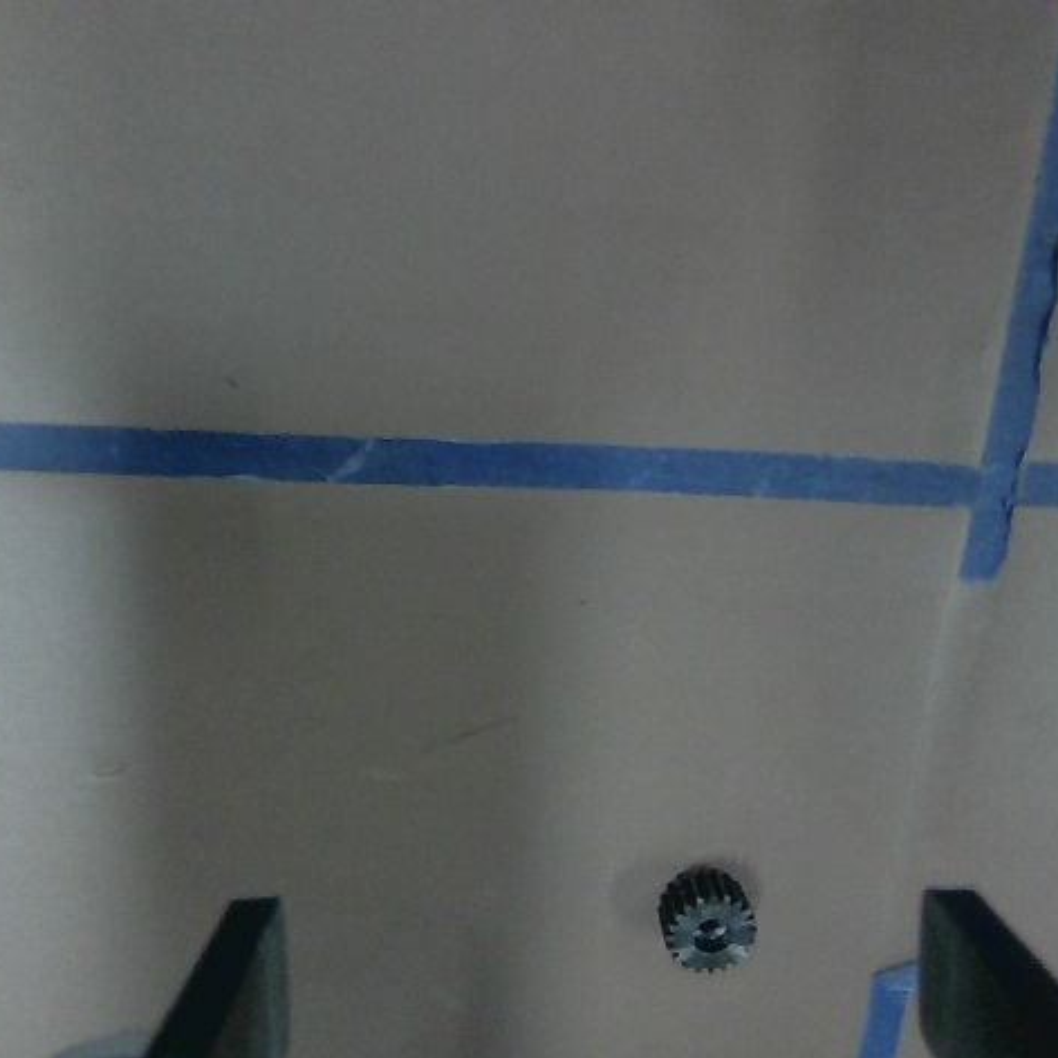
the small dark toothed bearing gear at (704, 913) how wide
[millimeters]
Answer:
22 millimeters
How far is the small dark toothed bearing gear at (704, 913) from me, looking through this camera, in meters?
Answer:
About 0.241 meters from the camera.
